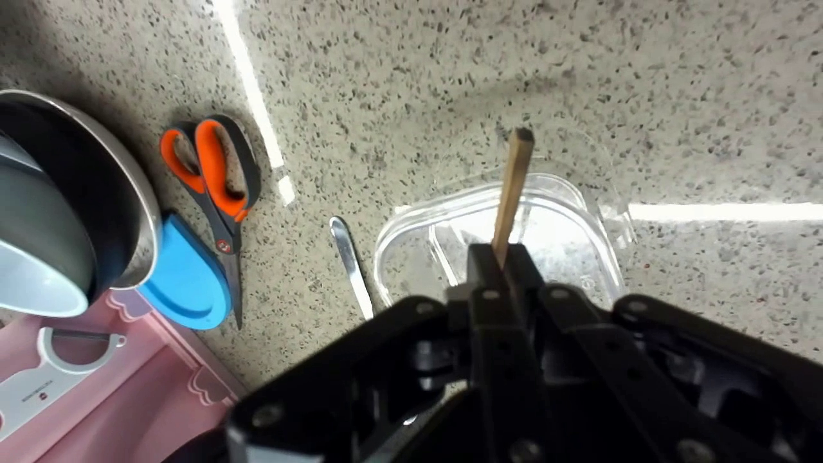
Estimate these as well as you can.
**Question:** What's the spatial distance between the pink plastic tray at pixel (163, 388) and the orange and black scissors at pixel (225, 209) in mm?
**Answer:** Roughly 222 mm

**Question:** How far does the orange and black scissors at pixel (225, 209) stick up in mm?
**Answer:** Roughly 16 mm

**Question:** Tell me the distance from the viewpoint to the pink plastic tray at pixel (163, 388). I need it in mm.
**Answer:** Roughly 457 mm

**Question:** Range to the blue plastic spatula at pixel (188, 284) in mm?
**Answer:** Roughly 427 mm

